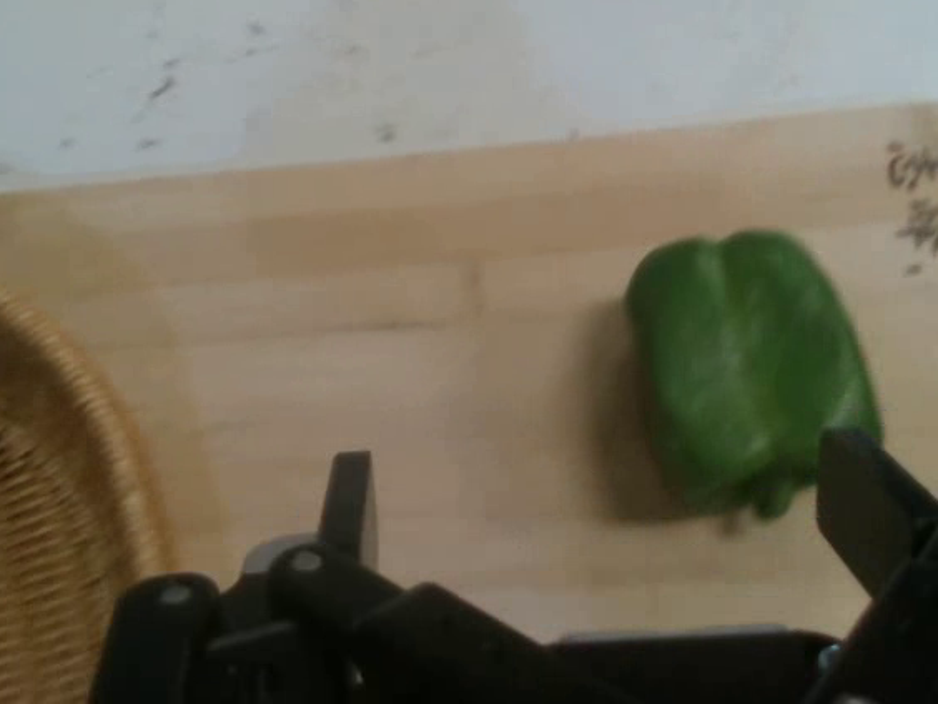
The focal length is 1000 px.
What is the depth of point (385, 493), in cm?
35.4
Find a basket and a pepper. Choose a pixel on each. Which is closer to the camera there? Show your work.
Basket: at (40, 536), depth ≈ 36.0 cm
Pepper: at (745, 363), depth ≈ 29.6 cm
Comparison: 29.6 < 36.0
Closer: pepper
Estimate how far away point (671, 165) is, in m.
0.375
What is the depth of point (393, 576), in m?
0.346
